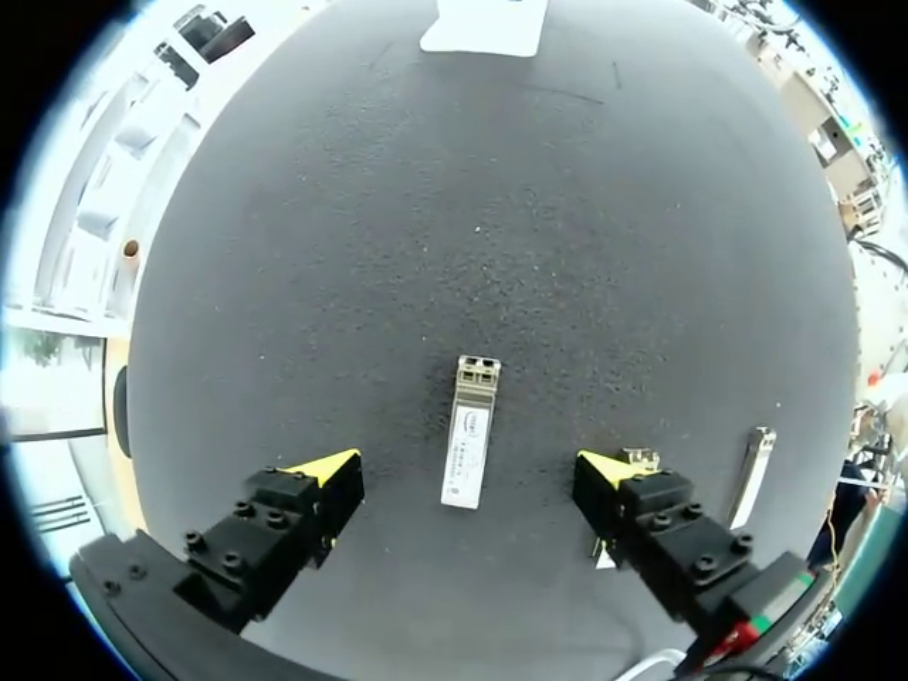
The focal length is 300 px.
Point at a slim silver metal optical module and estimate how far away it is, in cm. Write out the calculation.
Position in the image: (477, 372)
Opposite edges: (450, 429), (488, 434)
Span in the image = √((488 − 450)² + (434 − 429)²) = 38 px
Actual span ≈ 1.3 cm
Distance from the camera = focal length × actual span ÷ span in the image = 300 × 1.3 ÷ 38 = 10.3 cm
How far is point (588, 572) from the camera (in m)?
0.096
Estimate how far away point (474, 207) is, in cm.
11.3
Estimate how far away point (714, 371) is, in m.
0.100
